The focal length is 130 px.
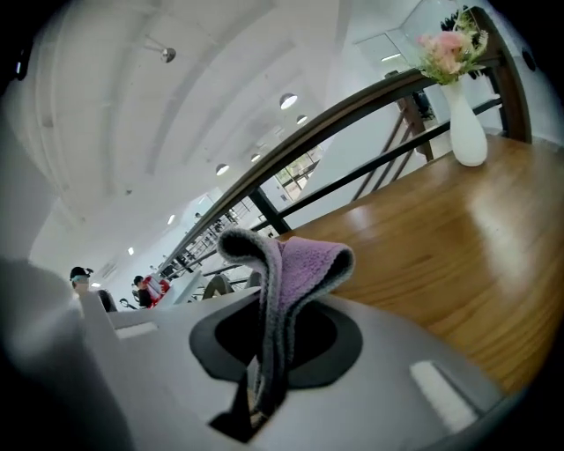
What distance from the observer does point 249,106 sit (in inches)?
143.52

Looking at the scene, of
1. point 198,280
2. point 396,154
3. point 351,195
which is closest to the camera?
point 396,154

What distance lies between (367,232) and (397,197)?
0.483 feet

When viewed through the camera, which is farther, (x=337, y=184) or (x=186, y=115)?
(x=186, y=115)

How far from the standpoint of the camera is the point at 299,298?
0.073m

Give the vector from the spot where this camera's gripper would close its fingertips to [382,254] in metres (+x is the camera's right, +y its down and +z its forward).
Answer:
(0.203, 0.004, 0.112)

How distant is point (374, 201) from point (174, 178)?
6005mm

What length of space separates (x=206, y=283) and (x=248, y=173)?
1037 mm

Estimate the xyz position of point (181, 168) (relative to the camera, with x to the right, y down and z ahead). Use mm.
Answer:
(-3754, -2150, 4224)

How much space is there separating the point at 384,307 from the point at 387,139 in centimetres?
197.1

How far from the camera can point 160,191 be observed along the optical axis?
12.884 ft

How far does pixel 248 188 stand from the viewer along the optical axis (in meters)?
0.574

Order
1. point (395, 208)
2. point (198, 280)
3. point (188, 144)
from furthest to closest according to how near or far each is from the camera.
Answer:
point (188, 144) → point (198, 280) → point (395, 208)

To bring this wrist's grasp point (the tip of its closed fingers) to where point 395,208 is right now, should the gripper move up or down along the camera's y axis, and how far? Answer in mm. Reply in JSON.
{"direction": "up", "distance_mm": 95}

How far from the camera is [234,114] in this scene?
3693 millimetres

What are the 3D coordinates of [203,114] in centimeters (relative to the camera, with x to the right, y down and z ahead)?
(-231.5, -330.7, 301.1)

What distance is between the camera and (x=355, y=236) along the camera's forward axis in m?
0.301

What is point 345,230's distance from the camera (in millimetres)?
342

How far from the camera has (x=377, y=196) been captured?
354 millimetres

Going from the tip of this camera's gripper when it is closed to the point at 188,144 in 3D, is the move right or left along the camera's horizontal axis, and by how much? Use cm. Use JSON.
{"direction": "left", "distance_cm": 311.2}

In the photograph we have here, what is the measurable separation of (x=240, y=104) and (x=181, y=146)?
93.81 inches

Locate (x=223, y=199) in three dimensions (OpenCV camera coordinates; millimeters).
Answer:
(-287, -128, 641)

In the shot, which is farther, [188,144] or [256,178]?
[188,144]

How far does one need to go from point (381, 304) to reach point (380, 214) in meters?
0.231

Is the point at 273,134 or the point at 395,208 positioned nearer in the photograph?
the point at 395,208

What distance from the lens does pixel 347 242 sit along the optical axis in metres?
0.304

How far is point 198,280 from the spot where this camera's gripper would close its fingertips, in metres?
1.200
